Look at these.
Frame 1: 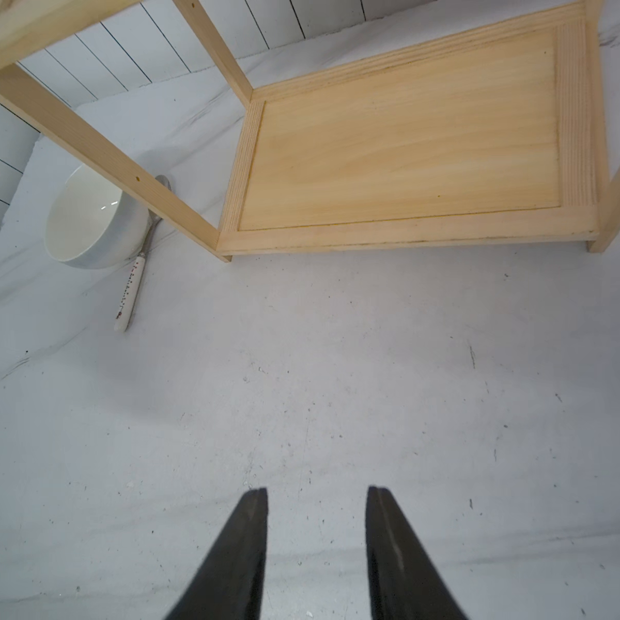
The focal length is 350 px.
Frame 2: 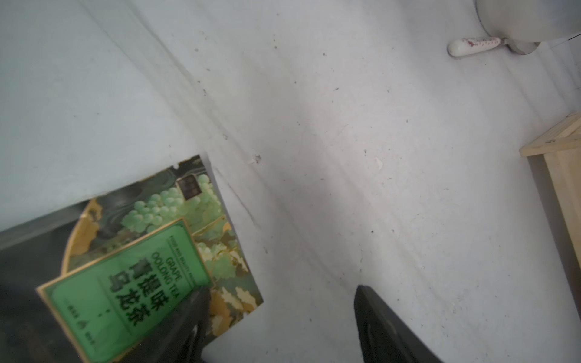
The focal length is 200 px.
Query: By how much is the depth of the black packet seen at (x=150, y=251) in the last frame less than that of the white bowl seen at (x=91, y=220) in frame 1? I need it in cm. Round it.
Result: 32 cm
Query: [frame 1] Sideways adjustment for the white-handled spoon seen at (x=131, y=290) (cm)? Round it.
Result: 21 cm to the left
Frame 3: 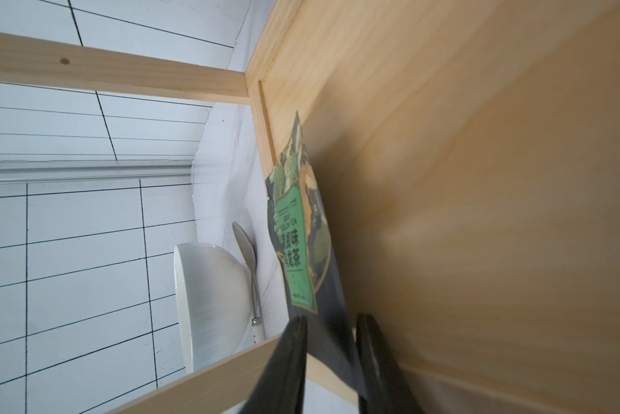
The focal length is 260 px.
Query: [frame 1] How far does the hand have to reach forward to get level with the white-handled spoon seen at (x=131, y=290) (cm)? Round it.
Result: 29 cm
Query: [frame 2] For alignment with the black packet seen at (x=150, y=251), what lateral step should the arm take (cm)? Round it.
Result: 6 cm to the left
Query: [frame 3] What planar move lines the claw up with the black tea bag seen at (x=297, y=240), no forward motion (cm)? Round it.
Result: 2 cm to the left / 2 cm up
